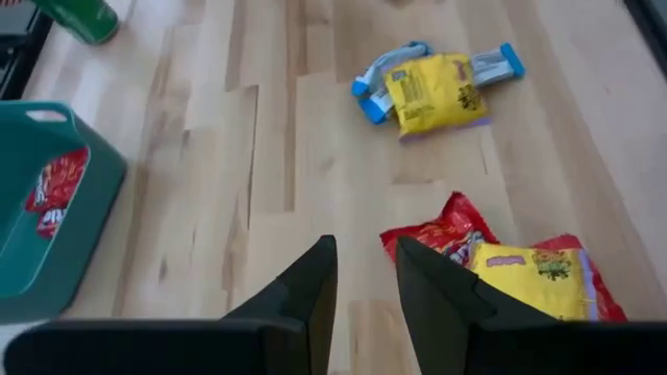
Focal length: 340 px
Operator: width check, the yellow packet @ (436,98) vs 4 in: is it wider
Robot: Nope
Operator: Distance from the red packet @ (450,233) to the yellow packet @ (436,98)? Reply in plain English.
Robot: The distance from the yellow packet @ (436,98) to the red packet @ (450,233) is 4.5 in.
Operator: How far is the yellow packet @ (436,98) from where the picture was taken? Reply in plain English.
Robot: In this image, the depth of the yellow packet @ (436,98) is roughly 11.2 in.
